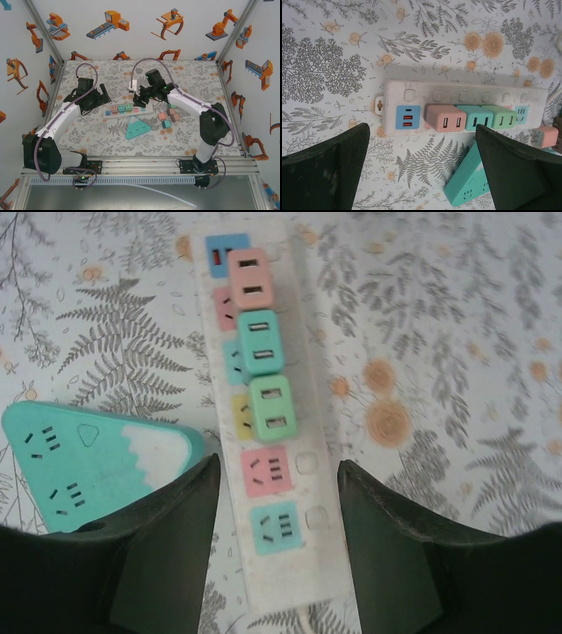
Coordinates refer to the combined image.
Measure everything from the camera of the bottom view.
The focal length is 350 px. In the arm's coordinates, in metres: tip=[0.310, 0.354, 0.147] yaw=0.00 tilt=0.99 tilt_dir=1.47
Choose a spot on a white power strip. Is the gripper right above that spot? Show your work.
White power strip: pixel (318, 563)
Going straight down, the gripper lands at: (257, 463)
Offset right in the image ≈ 0.047 m
Offset up in the image ≈ -0.073 m
Image right, in the arm's axes = (cos(yaw), sin(yaw)) = (cos(0.00), sin(0.00)) = (1.000, 0.000)
Image up, in the arm's axes = (-sin(yaw), cos(yaw)) = (0.000, 1.000)
Move = offset right × image right + offset up × image up = 0.047 × (1.000, 0.000) + (-0.073) × (0.000, 1.000) = (0.047, -0.073) m
Target = tip + move = (0.310, 0.354) + (0.047, -0.073) = (0.357, 0.281) m
Distance to move = √(0.047² + (-0.073)²) = 0.087 m
Lined up (within 0.02 m)? 0.087 ≥ 0.02, so no
